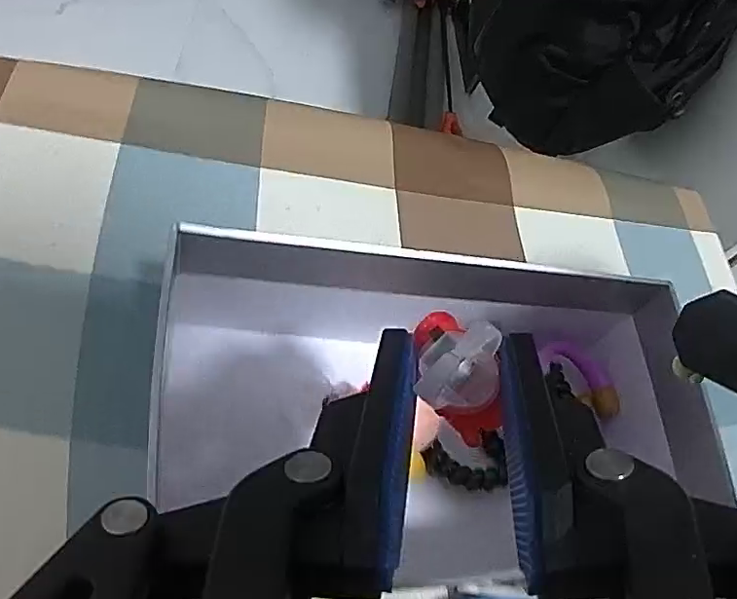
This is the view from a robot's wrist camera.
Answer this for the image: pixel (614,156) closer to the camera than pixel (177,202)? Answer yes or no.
no
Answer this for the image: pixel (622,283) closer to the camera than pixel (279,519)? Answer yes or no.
no
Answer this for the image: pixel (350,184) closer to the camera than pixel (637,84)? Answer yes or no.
yes
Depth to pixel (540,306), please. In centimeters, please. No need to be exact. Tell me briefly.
Its depth is about 22 centimetres.
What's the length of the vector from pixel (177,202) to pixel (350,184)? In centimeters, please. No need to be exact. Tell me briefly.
Best guess: 8 centimetres.
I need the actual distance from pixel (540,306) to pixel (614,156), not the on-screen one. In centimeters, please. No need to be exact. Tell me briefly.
Best guess: 45 centimetres.
